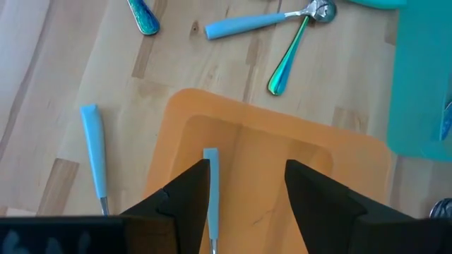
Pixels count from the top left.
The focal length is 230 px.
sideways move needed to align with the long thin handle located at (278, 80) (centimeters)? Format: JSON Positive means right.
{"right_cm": 4.4}

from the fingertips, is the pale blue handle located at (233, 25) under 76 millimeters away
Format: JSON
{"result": false}

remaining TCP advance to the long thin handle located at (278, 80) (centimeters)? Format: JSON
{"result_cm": 15.2}

